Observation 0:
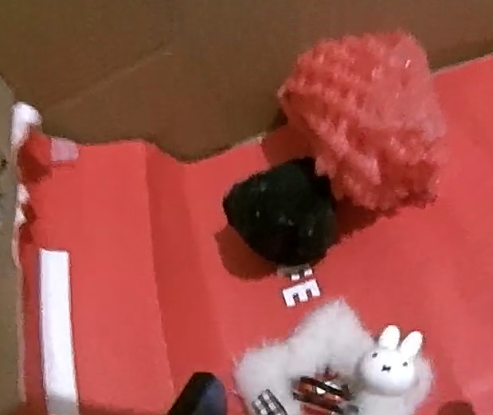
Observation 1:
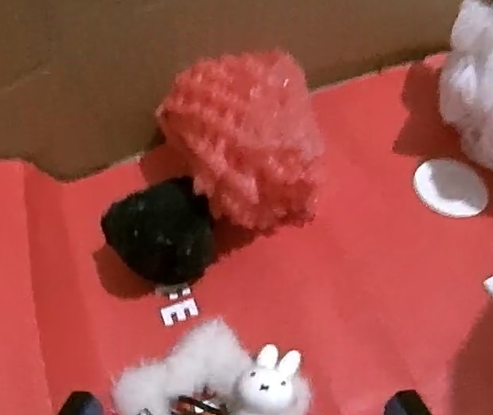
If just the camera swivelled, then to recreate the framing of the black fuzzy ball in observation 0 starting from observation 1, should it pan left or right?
left
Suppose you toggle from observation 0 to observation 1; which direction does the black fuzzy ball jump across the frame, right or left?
left
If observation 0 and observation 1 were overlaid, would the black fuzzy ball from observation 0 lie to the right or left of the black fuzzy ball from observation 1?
right
